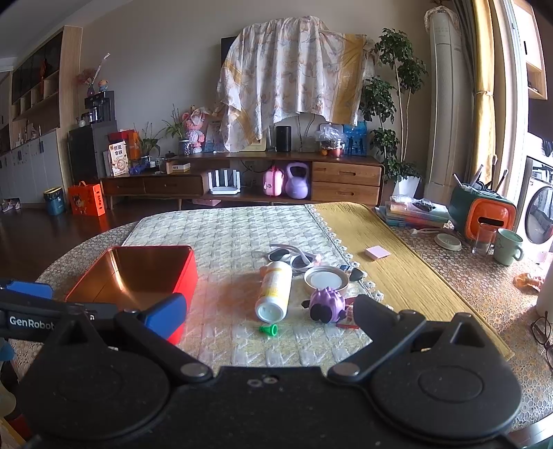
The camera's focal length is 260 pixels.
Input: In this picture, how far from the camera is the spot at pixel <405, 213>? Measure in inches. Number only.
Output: 26.0
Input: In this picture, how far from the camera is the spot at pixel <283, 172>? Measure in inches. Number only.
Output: 74.0
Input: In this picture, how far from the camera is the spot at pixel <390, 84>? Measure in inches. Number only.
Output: 59.0
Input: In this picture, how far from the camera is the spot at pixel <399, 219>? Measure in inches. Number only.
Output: 26.4
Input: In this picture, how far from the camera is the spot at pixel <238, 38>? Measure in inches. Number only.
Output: 62.4
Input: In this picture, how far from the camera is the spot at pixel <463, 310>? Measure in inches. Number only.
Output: 13.6
